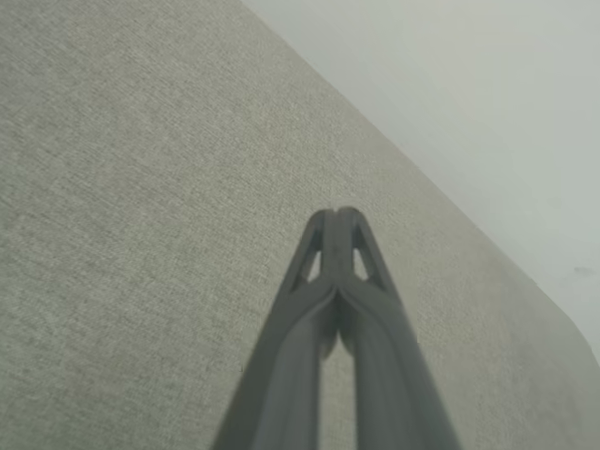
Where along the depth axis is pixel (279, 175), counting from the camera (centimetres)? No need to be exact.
29 centimetres.

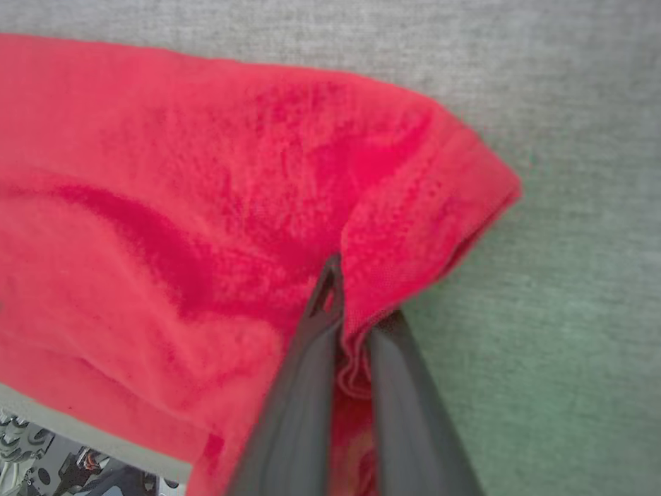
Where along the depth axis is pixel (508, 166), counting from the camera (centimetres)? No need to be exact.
8 centimetres.

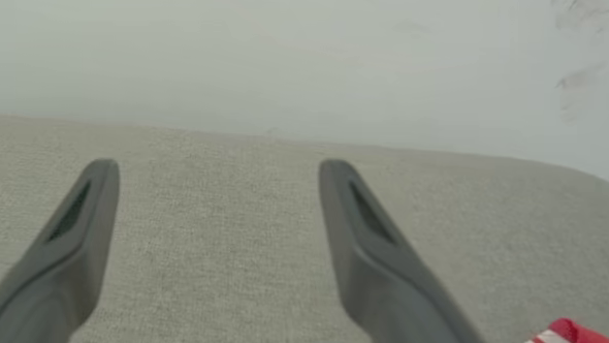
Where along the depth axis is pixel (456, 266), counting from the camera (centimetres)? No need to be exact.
36 centimetres.

